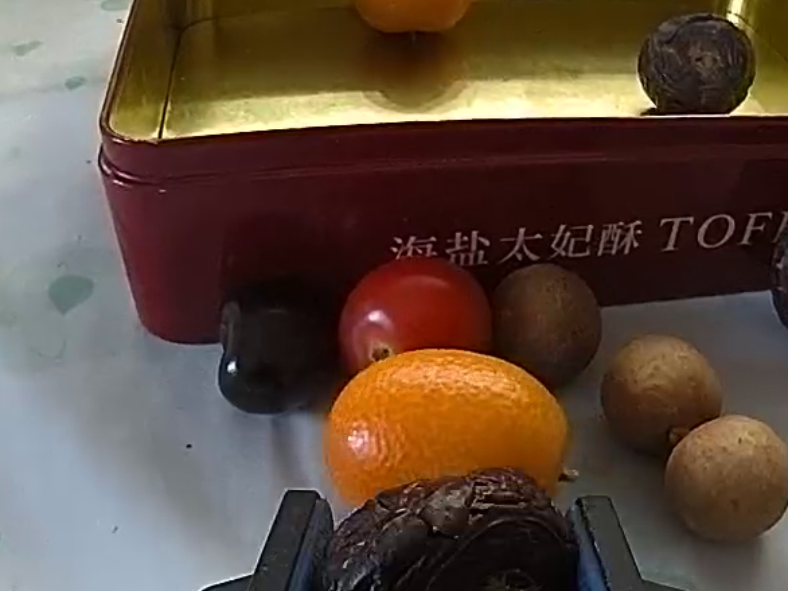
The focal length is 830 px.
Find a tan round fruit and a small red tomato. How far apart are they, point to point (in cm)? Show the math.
Tan round fruit: pixel (726, 479), depth ≈ 13.7 cm
Small red tomato: pixel (413, 303), depth ≈ 15.6 cm
Offset in the image plane ≈ 6.3 cm
Depth offset = 15.6 - 13.7 = 1.9 cm
Total distance = √(offset in the image plane² + depth offset²) = √(6.3² + 1.9²) = 6.6 cm
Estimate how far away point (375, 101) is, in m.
0.261
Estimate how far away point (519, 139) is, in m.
0.161
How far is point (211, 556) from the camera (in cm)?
14.1
